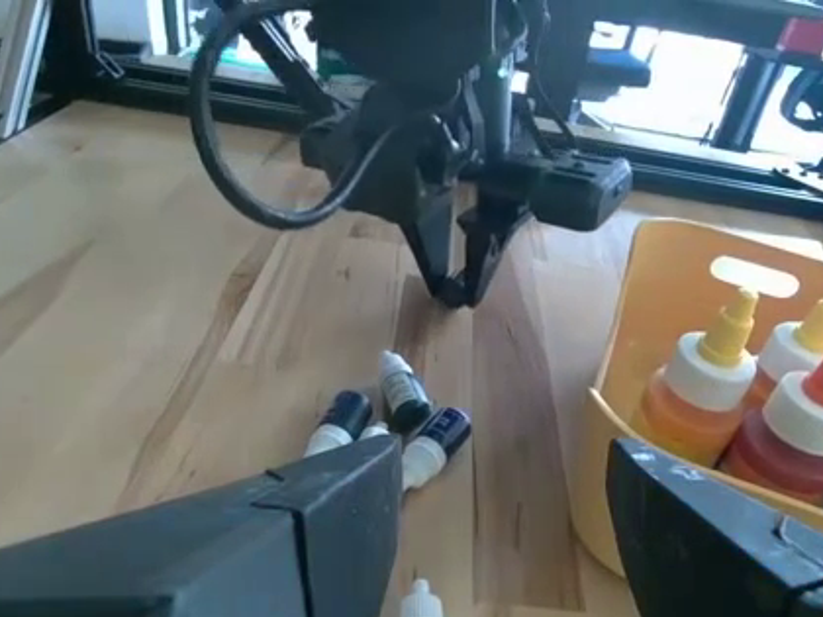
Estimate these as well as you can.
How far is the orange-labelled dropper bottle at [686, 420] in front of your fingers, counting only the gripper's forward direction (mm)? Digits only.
100
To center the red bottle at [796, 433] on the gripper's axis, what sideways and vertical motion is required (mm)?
101 right, 39 down
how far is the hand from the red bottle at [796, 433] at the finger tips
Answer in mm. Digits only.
139
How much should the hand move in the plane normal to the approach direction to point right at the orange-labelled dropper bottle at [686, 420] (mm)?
69 right, 40 down
